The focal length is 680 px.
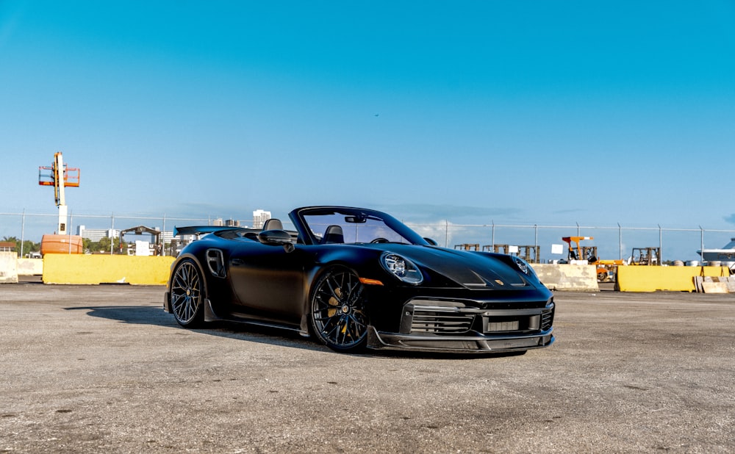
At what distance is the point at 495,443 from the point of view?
2832 mm

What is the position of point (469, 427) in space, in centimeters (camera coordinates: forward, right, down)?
(309, 46, 91)

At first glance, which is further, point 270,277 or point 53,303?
point 53,303

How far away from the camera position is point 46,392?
12.2ft

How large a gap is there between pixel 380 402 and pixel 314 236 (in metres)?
2.85

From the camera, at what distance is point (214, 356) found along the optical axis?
5.14 m

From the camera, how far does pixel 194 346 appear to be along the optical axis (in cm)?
574

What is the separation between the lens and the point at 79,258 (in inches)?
726

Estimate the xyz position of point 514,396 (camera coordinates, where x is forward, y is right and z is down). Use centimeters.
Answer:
(383, 83, 95)

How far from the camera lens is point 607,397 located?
388 centimetres

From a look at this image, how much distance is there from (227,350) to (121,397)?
6.20 ft

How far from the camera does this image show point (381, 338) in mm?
5125

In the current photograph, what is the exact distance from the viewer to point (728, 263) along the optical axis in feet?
131

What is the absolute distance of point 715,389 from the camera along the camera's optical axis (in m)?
4.22

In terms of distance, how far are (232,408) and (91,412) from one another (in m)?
0.66

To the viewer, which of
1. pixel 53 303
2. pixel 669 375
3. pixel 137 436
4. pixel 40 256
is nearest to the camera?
pixel 137 436

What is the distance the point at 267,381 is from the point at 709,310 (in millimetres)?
10597

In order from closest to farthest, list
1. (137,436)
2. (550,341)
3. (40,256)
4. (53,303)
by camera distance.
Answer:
1. (137,436)
2. (550,341)
3. (53,303)
4. (40,256)

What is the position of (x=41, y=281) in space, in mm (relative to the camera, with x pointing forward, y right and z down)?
(19359, -9284, 1560)

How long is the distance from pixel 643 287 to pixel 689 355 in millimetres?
16660

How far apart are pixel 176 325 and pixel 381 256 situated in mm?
3300

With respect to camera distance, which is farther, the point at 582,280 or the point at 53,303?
the point at 582,280
